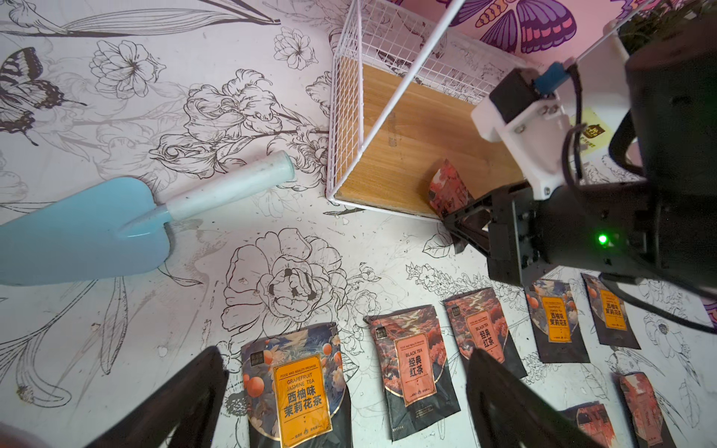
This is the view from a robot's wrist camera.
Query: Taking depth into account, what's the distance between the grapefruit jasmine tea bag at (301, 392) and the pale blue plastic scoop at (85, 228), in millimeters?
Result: 189
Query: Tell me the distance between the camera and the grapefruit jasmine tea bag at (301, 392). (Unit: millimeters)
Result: 187
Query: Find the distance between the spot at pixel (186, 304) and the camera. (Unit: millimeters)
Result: 188
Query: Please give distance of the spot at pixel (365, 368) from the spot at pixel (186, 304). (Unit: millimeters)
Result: 152
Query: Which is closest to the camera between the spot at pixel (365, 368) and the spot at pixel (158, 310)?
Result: spot at pixel (158, 310)
